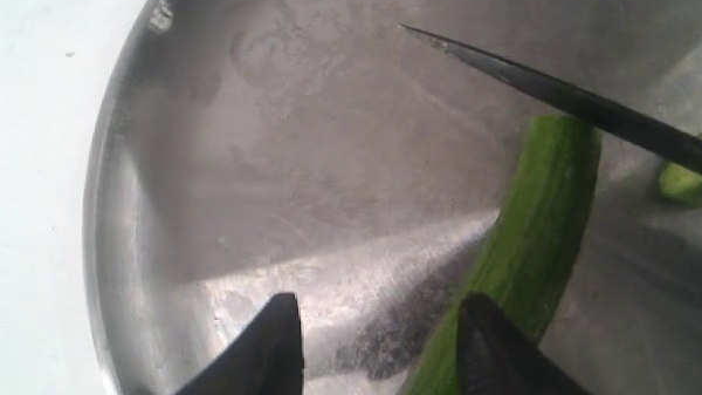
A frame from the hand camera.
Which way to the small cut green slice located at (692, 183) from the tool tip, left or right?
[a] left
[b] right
b
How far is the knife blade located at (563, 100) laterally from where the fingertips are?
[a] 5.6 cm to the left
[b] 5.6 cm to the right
b
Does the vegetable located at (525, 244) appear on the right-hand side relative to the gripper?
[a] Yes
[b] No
a
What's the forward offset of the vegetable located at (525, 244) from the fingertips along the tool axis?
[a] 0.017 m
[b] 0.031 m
b
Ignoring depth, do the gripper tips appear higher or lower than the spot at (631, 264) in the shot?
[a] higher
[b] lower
b
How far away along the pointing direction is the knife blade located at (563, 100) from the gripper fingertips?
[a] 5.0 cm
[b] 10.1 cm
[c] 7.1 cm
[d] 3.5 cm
c
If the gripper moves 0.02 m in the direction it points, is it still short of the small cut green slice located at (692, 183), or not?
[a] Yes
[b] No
a
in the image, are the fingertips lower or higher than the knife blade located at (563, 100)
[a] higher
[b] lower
b
